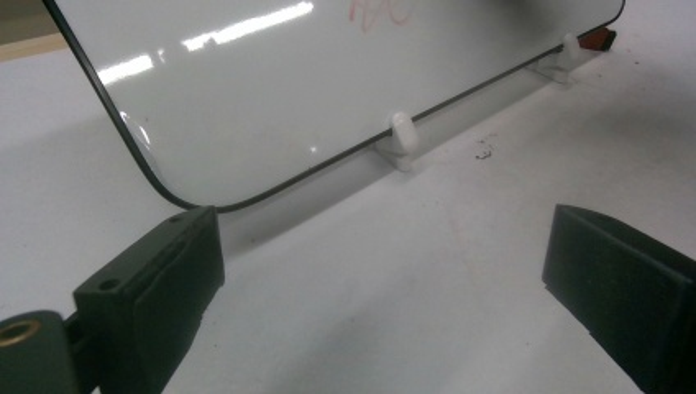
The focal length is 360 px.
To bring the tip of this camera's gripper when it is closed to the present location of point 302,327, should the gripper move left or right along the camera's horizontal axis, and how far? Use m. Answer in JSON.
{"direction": "left", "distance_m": 0.029}

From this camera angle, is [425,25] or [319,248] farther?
[425,25]

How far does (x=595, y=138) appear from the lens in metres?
0.24

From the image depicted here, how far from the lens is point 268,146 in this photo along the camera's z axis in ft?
0.55

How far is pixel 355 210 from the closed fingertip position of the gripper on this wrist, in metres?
0.08

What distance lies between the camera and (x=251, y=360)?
0.14 metres

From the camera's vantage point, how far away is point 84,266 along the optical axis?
0.561 ft

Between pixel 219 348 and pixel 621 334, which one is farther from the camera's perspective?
pixel 219 348

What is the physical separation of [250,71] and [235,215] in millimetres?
76

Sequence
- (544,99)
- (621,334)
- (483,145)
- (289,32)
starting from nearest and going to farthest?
1. (621,334)
2. (289,32)
3. (483,145)
4. (544,99)

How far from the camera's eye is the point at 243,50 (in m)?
0.16

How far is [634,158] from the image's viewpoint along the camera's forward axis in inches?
8.86

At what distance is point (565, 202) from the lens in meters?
0.20

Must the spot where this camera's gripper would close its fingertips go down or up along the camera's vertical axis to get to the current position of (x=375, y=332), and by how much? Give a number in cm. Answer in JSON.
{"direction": "down", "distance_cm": 5.1}

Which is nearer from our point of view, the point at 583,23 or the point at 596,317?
the point at 596,317

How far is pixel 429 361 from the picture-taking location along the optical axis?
0.476 feet

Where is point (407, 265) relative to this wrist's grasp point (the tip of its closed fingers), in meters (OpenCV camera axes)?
(0.019, 0.026, 0.060)

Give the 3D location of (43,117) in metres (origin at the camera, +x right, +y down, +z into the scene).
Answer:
(-0.210, -0.055, 0.243)

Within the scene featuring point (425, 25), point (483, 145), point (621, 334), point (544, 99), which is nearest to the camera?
point (621, 334)

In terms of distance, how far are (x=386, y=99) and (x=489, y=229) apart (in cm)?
8.9

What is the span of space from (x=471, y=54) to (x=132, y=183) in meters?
0.22

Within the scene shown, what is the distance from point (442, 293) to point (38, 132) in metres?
0.27

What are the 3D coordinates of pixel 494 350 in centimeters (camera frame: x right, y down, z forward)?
(6.1, 6.4, 14.8)

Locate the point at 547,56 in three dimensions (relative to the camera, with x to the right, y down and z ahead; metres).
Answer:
(0.154, -0.109, 0.274)

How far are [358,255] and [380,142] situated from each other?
7.2 cm

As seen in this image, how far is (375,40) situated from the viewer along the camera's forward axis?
0.625 feet

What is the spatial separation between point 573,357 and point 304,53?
18.0 cm
